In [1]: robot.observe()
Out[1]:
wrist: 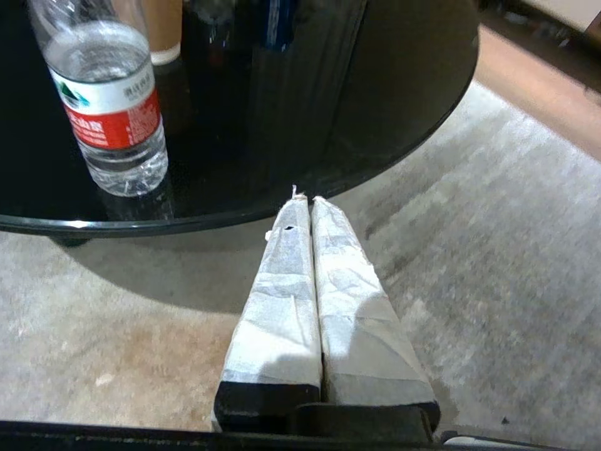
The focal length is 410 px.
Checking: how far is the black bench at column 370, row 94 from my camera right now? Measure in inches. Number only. 18.1
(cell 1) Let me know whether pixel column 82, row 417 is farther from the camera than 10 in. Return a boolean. true
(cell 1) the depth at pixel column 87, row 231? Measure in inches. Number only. 12.2
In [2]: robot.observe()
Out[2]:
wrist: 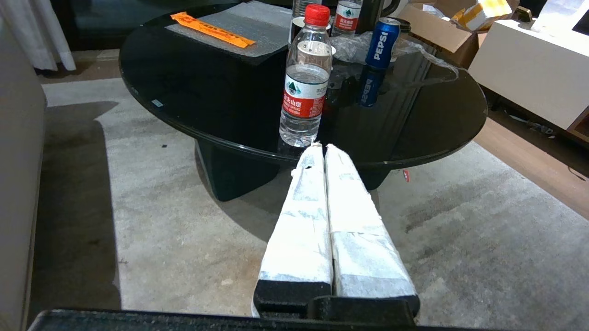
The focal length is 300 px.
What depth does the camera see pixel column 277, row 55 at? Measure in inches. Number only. 30.8
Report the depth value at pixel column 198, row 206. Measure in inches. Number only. 36.2
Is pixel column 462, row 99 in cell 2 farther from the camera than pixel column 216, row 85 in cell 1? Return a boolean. true
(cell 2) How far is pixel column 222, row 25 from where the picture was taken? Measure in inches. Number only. 34.3
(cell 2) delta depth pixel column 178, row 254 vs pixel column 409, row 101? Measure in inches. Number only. 4.8
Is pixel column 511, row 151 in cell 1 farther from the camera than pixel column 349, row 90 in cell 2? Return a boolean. true
